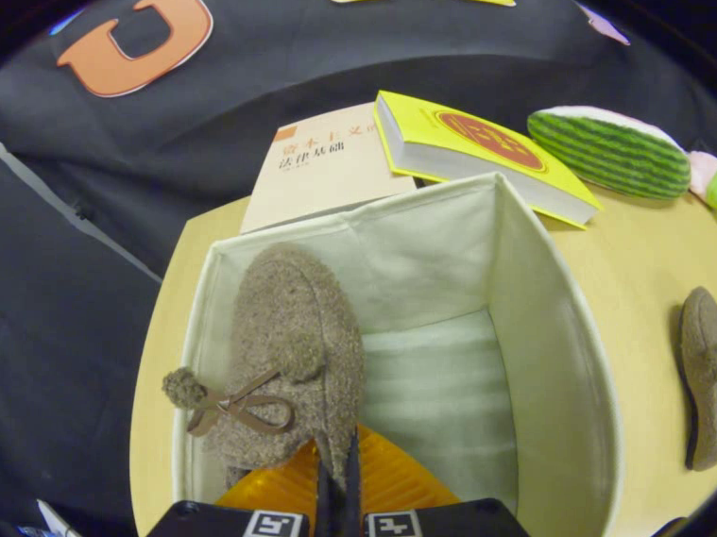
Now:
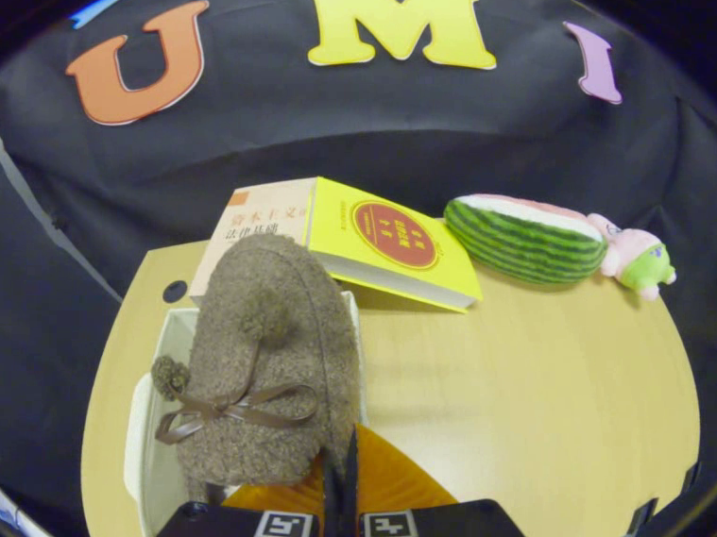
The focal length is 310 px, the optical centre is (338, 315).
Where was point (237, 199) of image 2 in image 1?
[283, 134]
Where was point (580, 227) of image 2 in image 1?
[667, 139]
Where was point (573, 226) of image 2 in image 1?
[662, 136]
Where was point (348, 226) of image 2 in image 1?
[439, 125]
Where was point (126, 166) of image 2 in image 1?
[146, 132]
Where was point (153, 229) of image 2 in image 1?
[189, 194]
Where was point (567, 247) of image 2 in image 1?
[666, 155]
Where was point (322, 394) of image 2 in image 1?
moved
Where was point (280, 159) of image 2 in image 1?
[323, 93]
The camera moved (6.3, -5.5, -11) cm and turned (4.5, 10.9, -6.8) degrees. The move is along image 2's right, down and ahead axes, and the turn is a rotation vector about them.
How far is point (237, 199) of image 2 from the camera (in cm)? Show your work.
In image 1: (283, 134)
Lens distortion: too large to triangulate
Estimated depth ≈ 50.0 cm
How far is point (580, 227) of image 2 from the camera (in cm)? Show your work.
In image 1: (667, 139)
Lens distortion: too large to triangulate
Estimated depth ≈ 35.6 cm
